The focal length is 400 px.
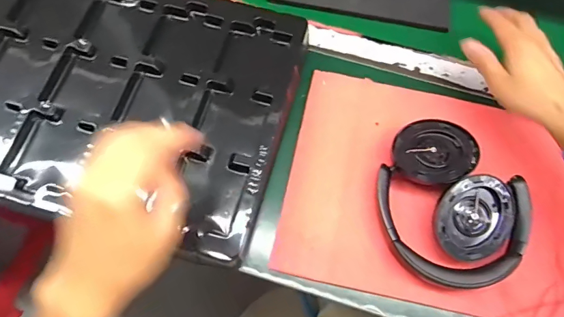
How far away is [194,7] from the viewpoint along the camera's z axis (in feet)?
1.65

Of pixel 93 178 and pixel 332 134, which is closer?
pixel 93 178

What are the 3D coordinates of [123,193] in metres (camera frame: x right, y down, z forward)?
(-0.108, 0.023, 0.274)

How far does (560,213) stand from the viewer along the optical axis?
45.5 cm

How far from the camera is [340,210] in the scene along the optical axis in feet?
1.48

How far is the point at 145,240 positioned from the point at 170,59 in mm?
376

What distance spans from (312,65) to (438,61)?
167 millimetres

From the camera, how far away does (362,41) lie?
1.798ft

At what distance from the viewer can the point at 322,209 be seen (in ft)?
1.48

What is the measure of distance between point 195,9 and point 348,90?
0.710ft

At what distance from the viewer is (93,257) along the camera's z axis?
0.925 feet

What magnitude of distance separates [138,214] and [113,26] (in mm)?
438

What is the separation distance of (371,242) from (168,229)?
23.2cm

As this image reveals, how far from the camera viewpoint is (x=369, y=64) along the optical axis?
1.760ft

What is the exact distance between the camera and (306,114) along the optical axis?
50.0cm

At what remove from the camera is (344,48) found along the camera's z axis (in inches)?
21.41

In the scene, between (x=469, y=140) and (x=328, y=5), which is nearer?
(x=469, y=140)

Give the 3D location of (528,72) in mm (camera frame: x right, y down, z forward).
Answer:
(255, -89, 418)

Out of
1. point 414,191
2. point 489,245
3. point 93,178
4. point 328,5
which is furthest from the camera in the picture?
point 328,5

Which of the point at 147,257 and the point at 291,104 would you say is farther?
the point at 291,104

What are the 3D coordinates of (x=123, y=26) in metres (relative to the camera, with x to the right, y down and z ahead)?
(-0.241, -0.200, 0.613)

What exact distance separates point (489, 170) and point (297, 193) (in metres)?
0.27

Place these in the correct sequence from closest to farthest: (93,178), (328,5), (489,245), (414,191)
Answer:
(93,178) → (489,245) → (414,191) → (328,5)
